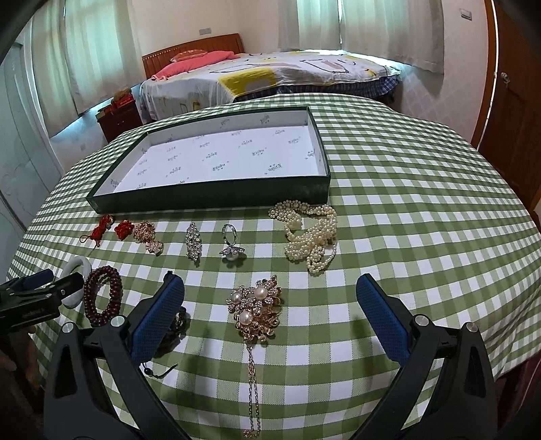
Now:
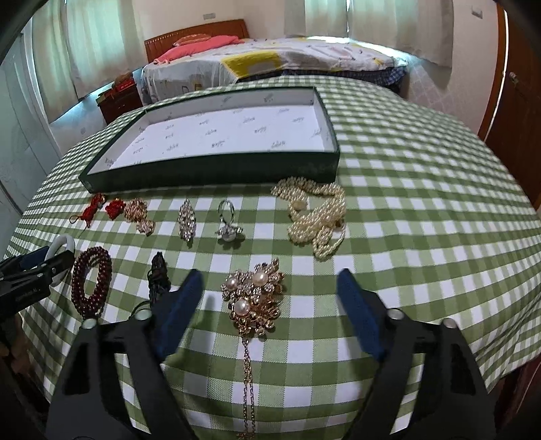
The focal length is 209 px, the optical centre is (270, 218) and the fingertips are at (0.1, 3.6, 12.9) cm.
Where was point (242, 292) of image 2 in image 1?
[246, 305]
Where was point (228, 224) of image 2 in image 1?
[231, 245]
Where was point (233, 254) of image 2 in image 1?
[236, 272]
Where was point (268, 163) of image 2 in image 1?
[265, 187]
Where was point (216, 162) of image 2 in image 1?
[218, 187]
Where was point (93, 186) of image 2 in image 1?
[100, 207]
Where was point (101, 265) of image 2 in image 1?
[113, 282]
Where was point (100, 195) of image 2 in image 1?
[108, 216]
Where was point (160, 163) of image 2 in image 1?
[165, 187]
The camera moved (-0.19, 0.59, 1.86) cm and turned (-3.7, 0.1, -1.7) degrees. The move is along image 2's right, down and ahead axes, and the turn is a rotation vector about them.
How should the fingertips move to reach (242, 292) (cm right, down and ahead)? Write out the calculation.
Same point in image 1: (246, 305)
Lens distortion: small
With the camera's turn undone = (246, 305) rotated by (3.7, -0.1, 1.7) degrees = (244, 289)
Disparity in y = 289 − 292 = -3 px, too small to triangulate
Depth ≈ 11.7 cm
Right of the camera ≈ -1.6 cm
Down from the camera ≈ 4.4 cm
Offset = (right, down, depth) − fingertips = (-1.6, 4.4, 11.7) − (0.1, 3.6, 12.9) = (-1.7, 0.8, -1.2) cm
Would closing now pinch that exact spot? yes
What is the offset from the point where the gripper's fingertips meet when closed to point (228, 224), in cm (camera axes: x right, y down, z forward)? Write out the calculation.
Same point in image 1: (231, 245)
Lens distortion: small
With the camera's turn undone = (231, 245) rotated by (3.7, -0.1, 1.7) degrees = (230, 230)
Disparity in y = 230 − 224 = 6 px, too small to triangulate
Depth ≈ 15.2 cm
Right of the camera = (x − centre x) × depth ÷ focal length = (228 − 270) × 15.2 ÷ 209 = -3.1 cm
Down from the camera = (y − centre y) × depth ÷ focal length = (224 − 218) × 15.2 ÷ 209 = 0.4 cm
Offset = (right, down, depth) − fingertips = (-3.1, 0.4, 15.2) − (0.1, 3.6, 12.9) = (-3.2, -3.2, 2.3) cm
Would closing now pinch that exact spot? no
